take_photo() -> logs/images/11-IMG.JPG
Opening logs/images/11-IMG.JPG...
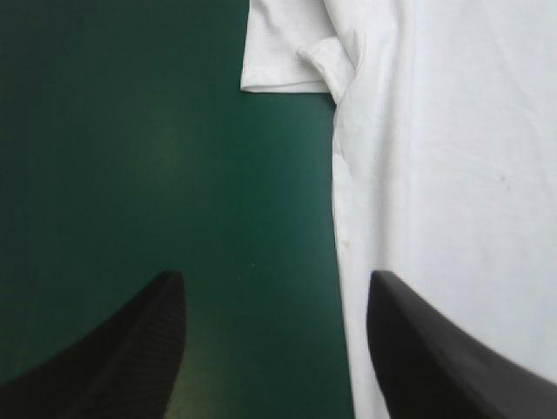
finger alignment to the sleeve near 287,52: right by 11 millimeters and up by 50 millimeters
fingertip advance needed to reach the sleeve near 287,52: 266 millimeters
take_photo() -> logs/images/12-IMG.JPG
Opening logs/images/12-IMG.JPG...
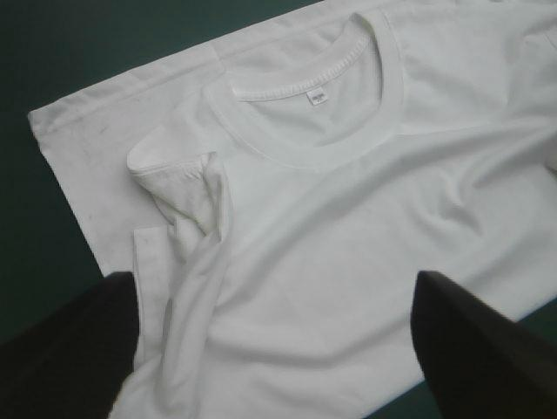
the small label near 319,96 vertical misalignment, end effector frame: up by 12 millimeters
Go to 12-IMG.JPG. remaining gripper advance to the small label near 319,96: 294 millimeters
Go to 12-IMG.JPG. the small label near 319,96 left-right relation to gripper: right
